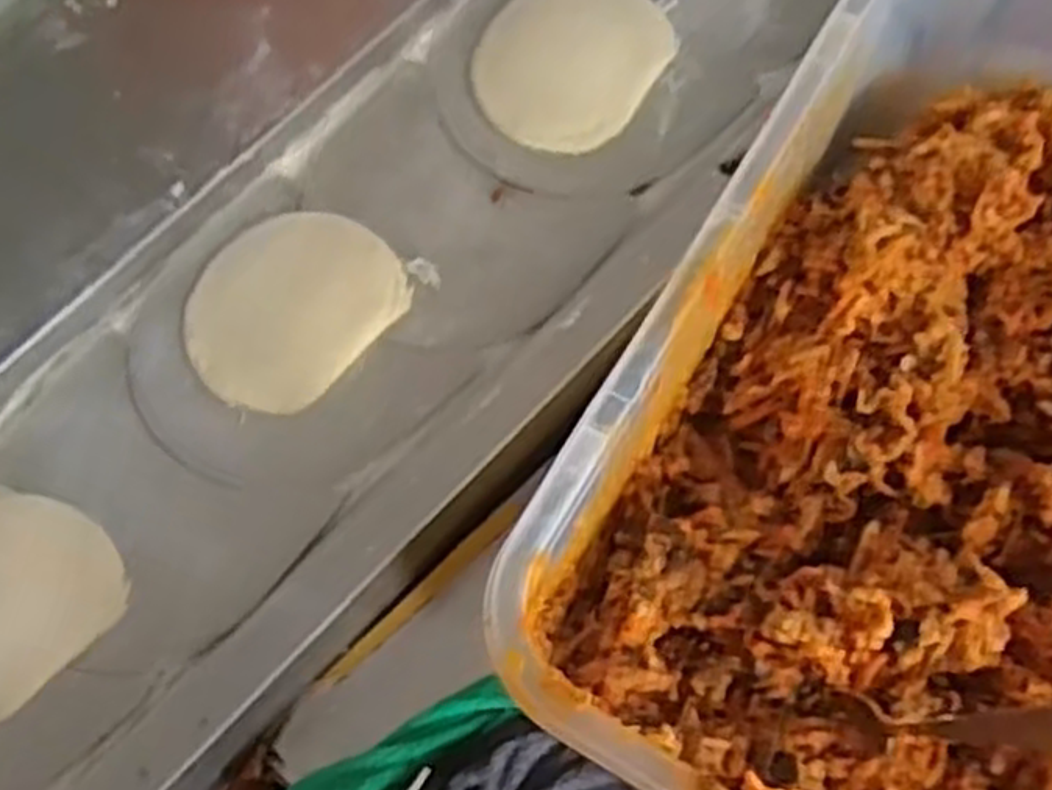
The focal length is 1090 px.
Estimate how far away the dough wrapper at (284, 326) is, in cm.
49.3
